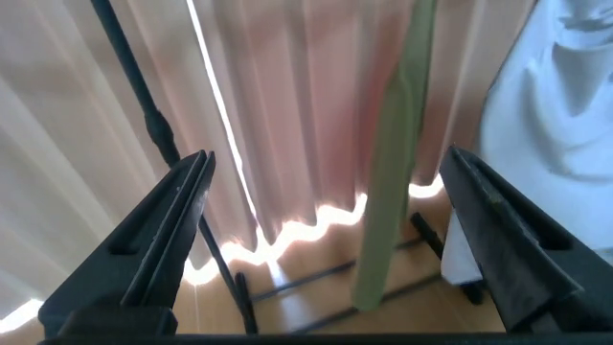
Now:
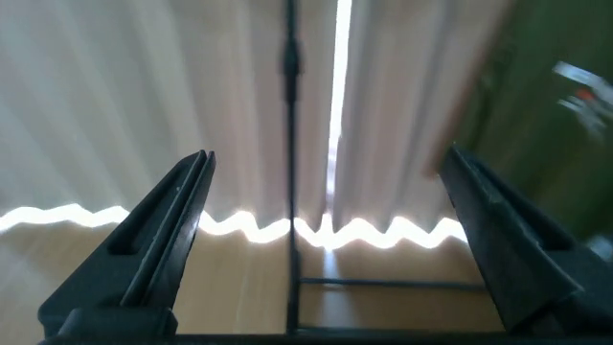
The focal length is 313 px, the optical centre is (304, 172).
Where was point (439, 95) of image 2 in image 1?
[311, 100]
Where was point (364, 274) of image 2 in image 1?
[308, 270]
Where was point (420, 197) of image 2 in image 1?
[331, 186]
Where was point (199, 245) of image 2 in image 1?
hidden
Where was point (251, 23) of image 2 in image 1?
[111, 90]
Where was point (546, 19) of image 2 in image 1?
[369, 20]
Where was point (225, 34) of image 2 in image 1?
[88, 106]
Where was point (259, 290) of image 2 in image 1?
[217, 325]
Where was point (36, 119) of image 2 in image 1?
out of view
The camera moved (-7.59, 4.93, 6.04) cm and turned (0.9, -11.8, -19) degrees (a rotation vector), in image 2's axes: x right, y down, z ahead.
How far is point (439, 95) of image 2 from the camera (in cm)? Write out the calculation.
Same point in image 1: (311, 100)
Lens distortion: small
Corrected for the turn = (311, 100) rotated by (-0.9, 11.8, 19) degrees = (399, 120)
Disparity in x = 399 - 439 = -40 px
Pixels from centre = 399 - 304 = 95 px
Depth = (focal length · move right - pixels from centre · move ahead) / disparity = (313 · (-7.59) - 95 · 6.04) / (-40) = (-2375.67 - 573.8) / (-40) = -2949.47 / (-40) = 73.7 cm
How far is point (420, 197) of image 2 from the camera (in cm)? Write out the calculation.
Same point in image 1: (331, 186)
Lens distortion: small
Corrected for the turn = (331, 186) rotated by (-0.9, 11.8, 19) degrees = (390, 211)
Disparity in x = 390 - 420 = -30 px
Pixels from centre = 390 - 304 = 86 px
Depth = (focal length · move right - pixels from centre · move ahead) / disparity = (313 · (-7.59) - 86 · 6.04) / (-30) = (-2375.67 - 519.44) / (-30) = -2895.11 / (-30) = 96.5 cm
